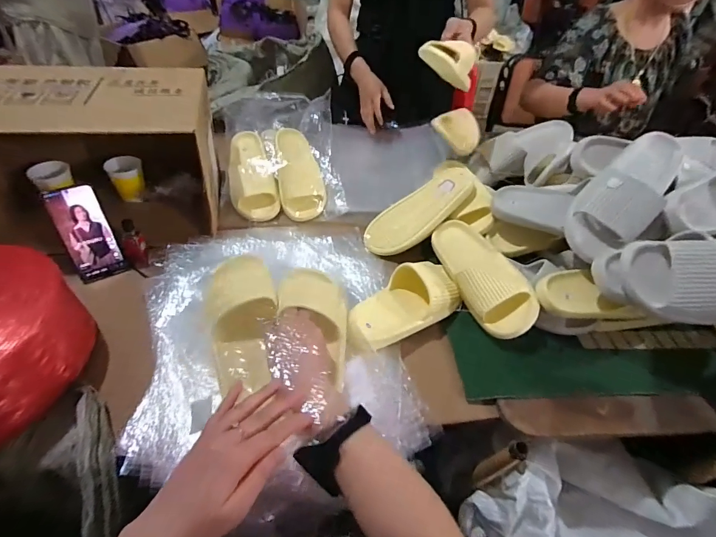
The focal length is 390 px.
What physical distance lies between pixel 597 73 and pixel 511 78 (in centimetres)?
50.1

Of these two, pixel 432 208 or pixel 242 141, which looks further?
pixel 242 141

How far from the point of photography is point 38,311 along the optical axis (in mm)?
480

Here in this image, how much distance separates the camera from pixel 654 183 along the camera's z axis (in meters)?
0.677

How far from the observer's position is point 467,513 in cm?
66.2

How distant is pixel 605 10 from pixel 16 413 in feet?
5.558

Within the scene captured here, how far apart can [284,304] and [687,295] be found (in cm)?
57.5

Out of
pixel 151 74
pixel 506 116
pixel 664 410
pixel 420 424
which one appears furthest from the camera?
pixel 506 116

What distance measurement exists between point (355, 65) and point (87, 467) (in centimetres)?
108.0

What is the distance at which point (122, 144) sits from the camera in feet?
2.739

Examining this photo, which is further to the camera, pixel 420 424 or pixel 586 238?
pixel 586 238

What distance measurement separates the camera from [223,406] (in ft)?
1.302

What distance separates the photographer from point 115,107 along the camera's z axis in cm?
67.2

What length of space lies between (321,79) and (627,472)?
130.0cm

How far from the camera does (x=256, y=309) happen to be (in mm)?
505

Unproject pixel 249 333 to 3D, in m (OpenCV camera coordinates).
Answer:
(-0.139, 0.083, 0.495)

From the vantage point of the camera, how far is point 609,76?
1260mm

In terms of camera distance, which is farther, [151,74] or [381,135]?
[381,135]

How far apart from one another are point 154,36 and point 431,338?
244.9 cm

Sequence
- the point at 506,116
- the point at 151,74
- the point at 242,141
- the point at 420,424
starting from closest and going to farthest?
1. the point at 420,424
2. the point at 151,74
3. the point at 242,141
4. the point at 506,116

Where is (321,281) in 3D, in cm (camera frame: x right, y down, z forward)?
(-5.5, 2.0, 58.4)

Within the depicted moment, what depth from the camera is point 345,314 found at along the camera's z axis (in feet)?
1.939

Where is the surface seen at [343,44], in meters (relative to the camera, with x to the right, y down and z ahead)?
(-0.042, -0.655, 1.130)
